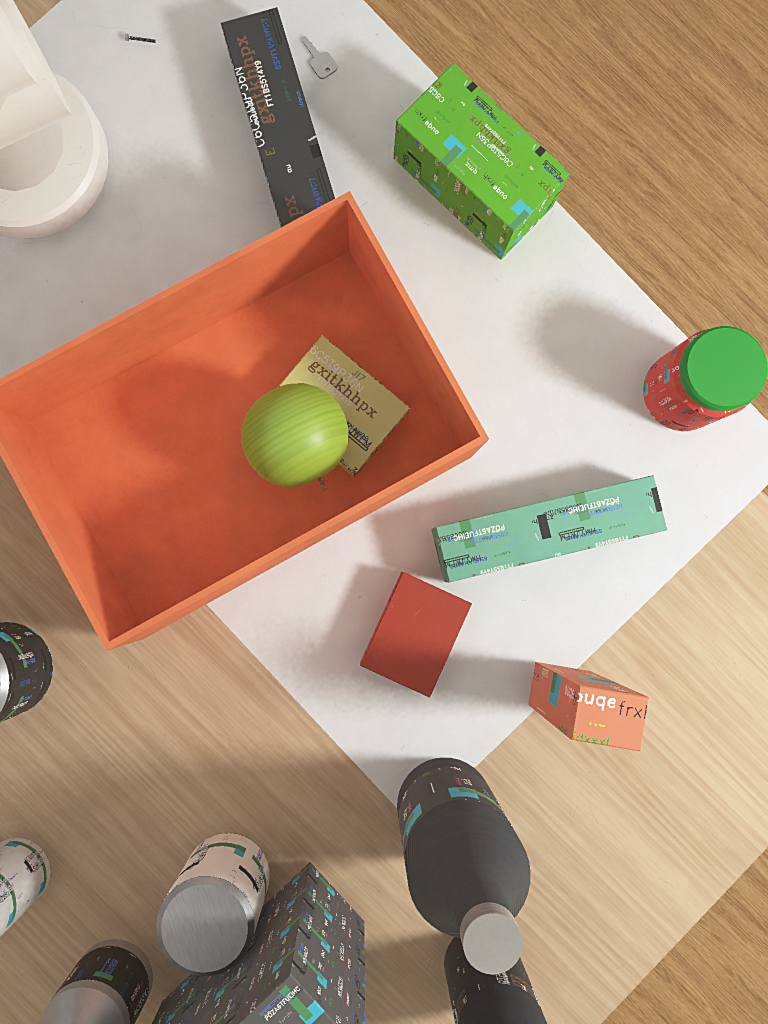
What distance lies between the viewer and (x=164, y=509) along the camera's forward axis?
32.28 inches

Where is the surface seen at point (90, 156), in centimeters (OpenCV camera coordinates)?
(-23.0, -27.8, 80.2)

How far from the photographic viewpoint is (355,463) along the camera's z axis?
798 mm

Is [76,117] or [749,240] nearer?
[76,117]

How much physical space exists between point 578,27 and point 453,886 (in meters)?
1.605

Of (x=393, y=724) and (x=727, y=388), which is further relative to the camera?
(x=393, y=724)

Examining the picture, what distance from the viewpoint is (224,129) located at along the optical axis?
84.1cm

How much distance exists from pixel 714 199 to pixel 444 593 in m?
1.241

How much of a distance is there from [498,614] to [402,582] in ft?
0.291

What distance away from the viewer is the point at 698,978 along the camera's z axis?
1676 mm

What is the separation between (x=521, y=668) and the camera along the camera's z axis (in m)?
0.822

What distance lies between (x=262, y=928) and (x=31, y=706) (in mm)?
245

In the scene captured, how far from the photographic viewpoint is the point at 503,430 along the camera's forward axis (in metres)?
0.832

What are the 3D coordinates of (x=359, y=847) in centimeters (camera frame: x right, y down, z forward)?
(-1.9, 26.6, 81.2)

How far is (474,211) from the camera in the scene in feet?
2.615

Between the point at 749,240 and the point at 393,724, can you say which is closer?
the point at 393,724

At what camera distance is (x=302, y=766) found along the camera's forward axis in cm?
81.4
